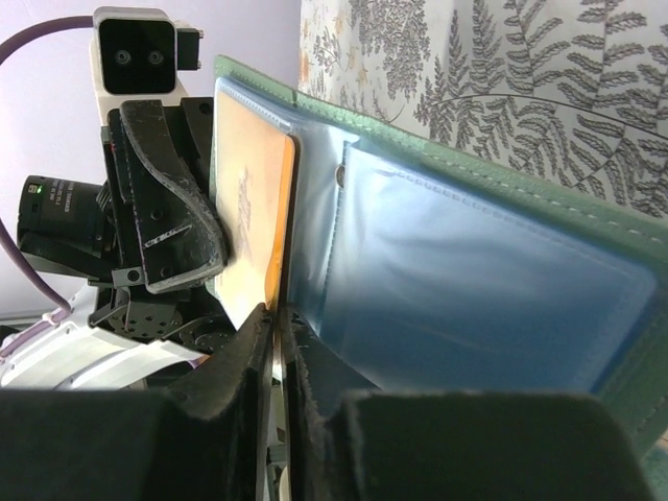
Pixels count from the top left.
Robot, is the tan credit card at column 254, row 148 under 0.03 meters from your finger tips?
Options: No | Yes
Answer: No
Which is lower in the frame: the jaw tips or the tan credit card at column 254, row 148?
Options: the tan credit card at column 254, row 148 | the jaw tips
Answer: the jaw tips
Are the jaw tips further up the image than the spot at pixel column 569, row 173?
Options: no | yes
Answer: no
